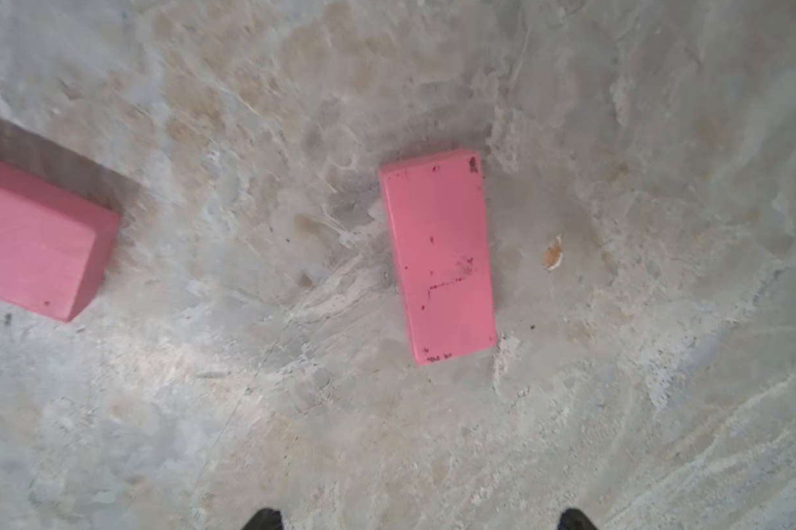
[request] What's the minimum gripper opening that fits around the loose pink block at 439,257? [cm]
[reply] 2.9 centimetres
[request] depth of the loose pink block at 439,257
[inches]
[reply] 5.2 inches
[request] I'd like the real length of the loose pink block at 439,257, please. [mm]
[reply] 62 millimetres
